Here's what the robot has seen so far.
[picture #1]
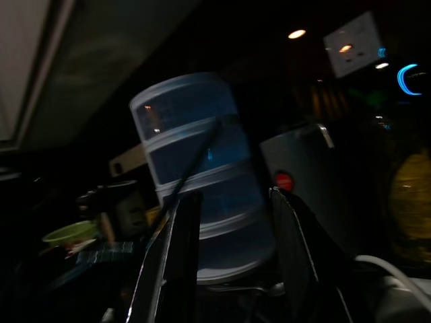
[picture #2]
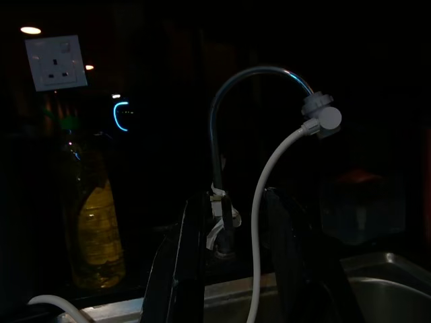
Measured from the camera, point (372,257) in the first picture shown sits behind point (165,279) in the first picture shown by 0.357 meters.
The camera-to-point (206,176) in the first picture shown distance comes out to 0.526 meters.
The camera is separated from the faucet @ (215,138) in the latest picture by 0.410 meters.
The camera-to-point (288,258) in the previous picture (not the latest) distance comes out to 0.085 meters.
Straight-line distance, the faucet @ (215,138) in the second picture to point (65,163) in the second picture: 0.221 meters.
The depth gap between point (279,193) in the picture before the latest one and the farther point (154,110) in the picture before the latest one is 0.450 meters.
